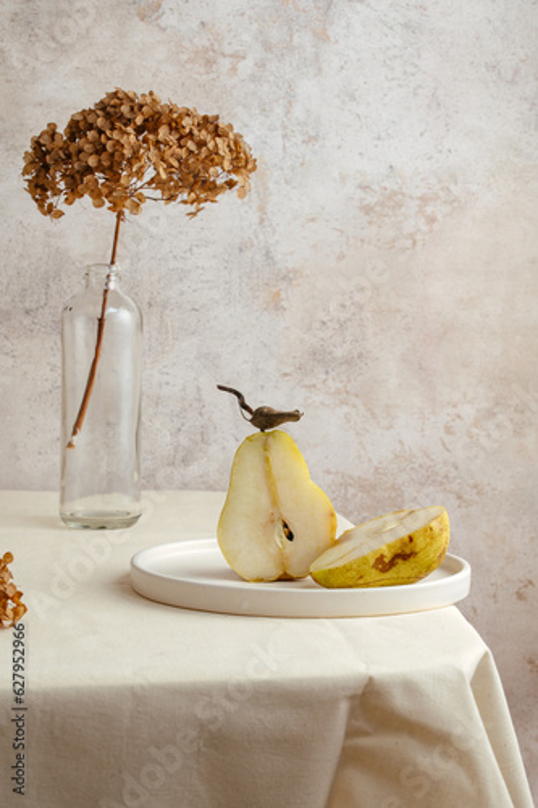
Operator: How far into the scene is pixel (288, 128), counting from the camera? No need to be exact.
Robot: 128 cm
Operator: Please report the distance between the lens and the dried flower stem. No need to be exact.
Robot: 97 cm
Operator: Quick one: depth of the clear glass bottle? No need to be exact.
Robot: 97 cm
